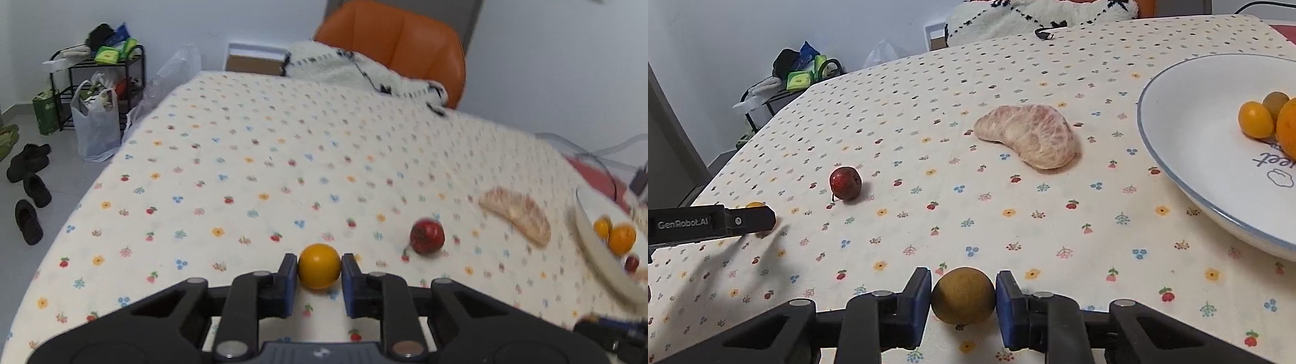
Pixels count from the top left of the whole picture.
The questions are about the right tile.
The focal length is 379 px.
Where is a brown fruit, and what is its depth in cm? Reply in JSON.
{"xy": [963, 296], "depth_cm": 12.8}
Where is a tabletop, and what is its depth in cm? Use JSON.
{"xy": [1056, 238], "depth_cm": 19.7}
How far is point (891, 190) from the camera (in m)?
0.28
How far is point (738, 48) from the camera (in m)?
1.90
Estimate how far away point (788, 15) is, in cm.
175.1
